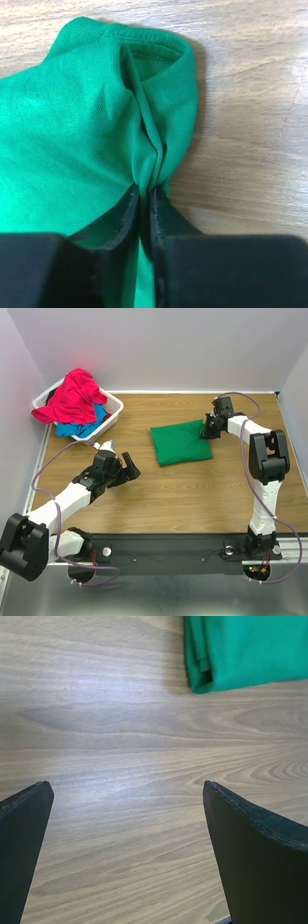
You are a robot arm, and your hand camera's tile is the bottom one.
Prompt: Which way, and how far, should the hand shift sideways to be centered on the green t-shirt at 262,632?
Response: 5.0 inches to the right

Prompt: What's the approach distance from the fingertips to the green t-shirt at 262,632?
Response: 7.1 inches

